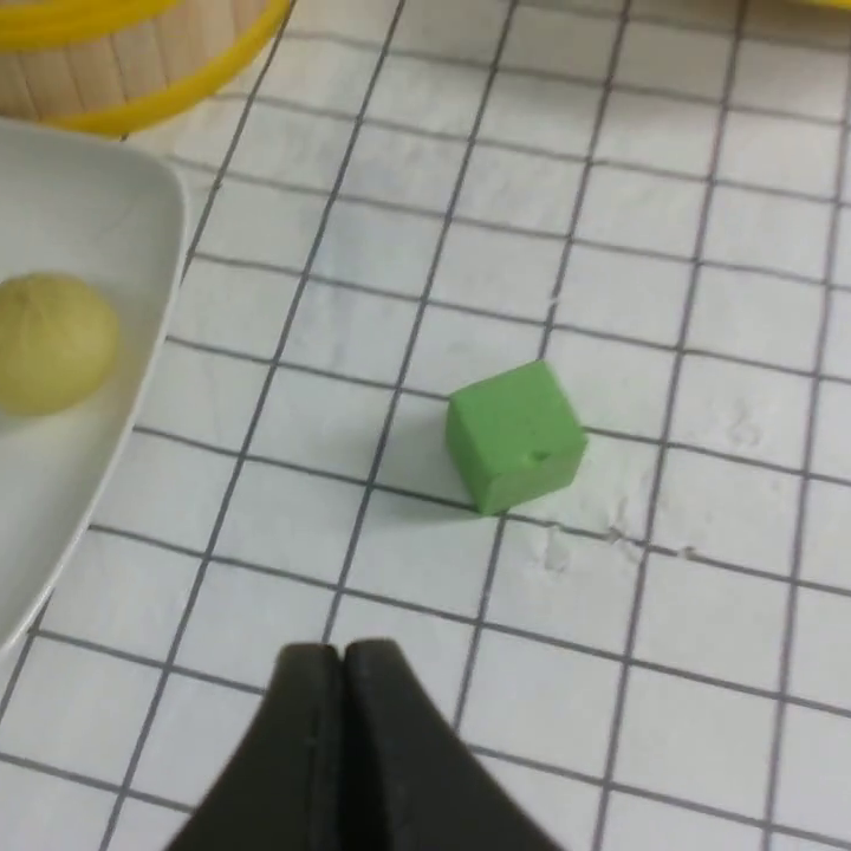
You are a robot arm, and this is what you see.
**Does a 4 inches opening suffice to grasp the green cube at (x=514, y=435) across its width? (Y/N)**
Y

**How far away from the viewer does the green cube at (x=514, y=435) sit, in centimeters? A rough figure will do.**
Roughly 35 centimeters.

